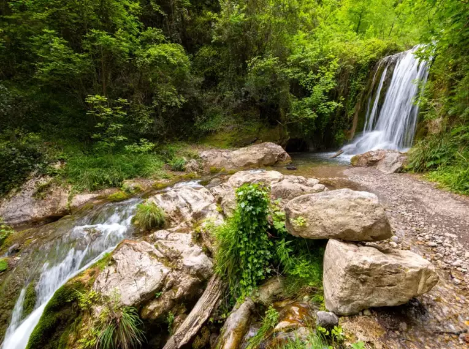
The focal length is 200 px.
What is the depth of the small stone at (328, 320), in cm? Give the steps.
Edge pixels: (315, 319), (338, 319)
Actual span ~ 21.9 cm
Span in pixels = 338 - 315 = 23 px
Depth = focal length * actual span / span in pixels = 200 * 21.9 / 23 = 190.4 cm
